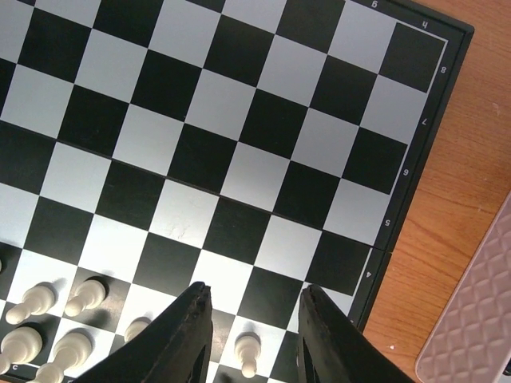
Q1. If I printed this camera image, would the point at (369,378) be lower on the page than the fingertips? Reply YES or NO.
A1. YES.

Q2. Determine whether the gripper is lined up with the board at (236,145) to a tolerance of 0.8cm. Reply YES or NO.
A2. NO.

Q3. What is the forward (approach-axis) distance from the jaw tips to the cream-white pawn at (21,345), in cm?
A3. ~3.8cm.

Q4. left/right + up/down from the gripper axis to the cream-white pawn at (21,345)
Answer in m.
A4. 0.128m to the left, 0.079m down.

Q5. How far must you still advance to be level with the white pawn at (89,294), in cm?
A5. ~5.2cm.

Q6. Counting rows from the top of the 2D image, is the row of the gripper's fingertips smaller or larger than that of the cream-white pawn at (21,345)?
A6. Smaller.

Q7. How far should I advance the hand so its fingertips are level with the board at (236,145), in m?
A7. ~0.098m.

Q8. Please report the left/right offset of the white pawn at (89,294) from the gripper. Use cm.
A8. 9.2cm to the left.

